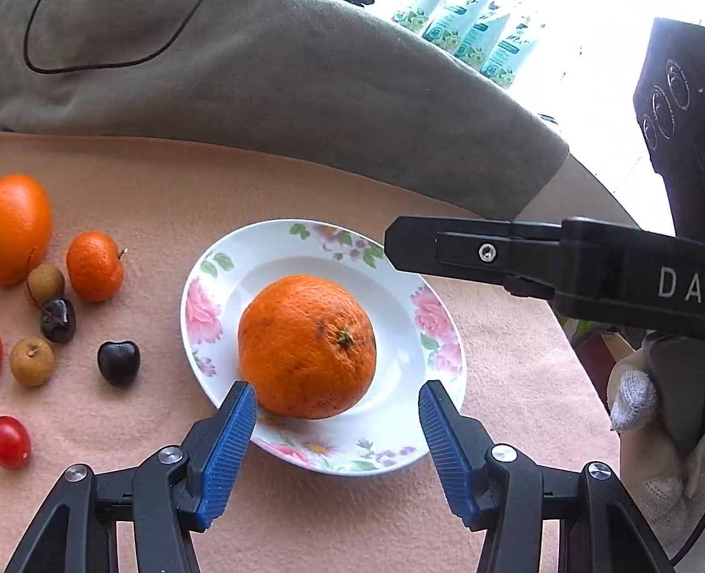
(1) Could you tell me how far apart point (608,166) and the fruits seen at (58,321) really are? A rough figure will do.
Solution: approximately 222 centimeters
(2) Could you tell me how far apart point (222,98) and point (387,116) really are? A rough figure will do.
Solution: approximately 17 centimeters
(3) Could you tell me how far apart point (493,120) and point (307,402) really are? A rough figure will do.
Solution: approximately 38 centimeters
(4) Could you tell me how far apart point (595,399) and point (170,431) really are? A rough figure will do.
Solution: approximately 42 centimeters
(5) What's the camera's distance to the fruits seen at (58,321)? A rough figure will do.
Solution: approximately 13 centimeters
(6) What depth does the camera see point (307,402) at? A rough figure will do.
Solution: approximately 14 centimeters
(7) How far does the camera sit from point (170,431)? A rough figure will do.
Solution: approximately 14 centimeters
